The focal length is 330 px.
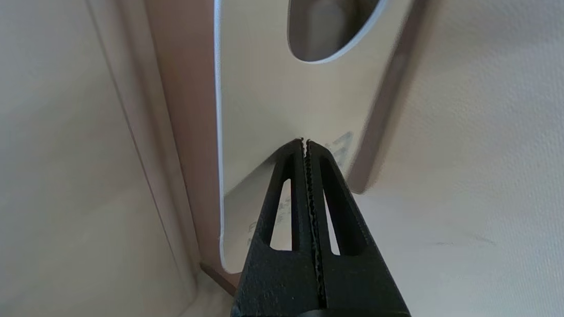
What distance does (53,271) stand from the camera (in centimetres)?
52.4

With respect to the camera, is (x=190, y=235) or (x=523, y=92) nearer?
(x=523, y=92)

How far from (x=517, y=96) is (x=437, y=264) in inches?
6.13

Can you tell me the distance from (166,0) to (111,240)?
43.5cm

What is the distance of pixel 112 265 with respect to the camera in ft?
2.09

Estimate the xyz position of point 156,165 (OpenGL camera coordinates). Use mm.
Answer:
(-245, -14, -633)

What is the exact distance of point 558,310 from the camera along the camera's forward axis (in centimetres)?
23.3

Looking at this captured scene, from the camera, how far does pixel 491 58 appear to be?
167 mm

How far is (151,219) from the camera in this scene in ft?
2.24

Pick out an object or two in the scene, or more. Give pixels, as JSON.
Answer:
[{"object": "sign", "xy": [270, 85]}]

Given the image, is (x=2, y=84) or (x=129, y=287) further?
(x=129, y=287)

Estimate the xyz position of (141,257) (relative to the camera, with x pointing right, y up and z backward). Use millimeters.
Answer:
(-309, -216, -702)

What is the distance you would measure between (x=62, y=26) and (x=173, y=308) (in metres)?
0.78

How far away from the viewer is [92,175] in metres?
0.52

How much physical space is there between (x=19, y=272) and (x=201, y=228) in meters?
0.47

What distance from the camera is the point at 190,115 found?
2.076 feet

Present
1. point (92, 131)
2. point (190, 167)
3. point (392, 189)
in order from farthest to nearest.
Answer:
point (190, 167) > point (92, 131) > point (392, 189)

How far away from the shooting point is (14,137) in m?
0.40
